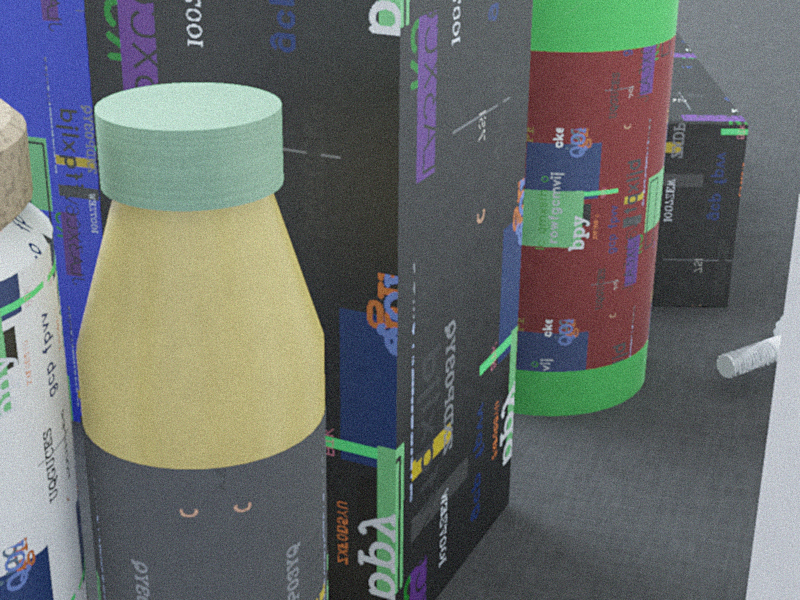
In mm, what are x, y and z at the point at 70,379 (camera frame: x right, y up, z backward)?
(-98, -24, -400)

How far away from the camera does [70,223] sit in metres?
0.38

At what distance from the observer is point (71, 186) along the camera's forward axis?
374mm

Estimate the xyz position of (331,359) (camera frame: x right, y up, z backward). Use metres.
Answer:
(-0.014, -0.013, -0.283)

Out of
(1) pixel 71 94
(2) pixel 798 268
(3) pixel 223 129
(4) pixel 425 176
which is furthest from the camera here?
(1) pixel 71 94

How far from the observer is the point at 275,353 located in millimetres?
220

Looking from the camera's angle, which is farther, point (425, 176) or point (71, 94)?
point (71, 94)

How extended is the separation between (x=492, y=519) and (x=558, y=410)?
0.07 metres

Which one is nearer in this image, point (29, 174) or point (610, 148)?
point (29, 174)

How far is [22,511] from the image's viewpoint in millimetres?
216

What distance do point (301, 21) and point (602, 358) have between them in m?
0.19

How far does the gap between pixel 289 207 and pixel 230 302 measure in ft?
0.20

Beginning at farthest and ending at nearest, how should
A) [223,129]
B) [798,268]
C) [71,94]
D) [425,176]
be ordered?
[71,94] → [425,176] → [223,129] → [798,268]

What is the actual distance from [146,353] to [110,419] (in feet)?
0.05

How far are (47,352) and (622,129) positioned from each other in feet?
0.69

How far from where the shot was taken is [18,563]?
21.7cm

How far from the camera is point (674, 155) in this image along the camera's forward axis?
0.47 metres

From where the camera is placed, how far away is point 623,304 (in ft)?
1.33

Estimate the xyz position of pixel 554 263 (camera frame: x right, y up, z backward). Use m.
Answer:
(0.045, 0.011, -0.393)

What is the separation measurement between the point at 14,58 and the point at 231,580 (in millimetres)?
192

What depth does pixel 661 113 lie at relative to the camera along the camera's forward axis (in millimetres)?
392

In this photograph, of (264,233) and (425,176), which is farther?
(425,176)

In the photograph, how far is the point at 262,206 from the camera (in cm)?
21.9
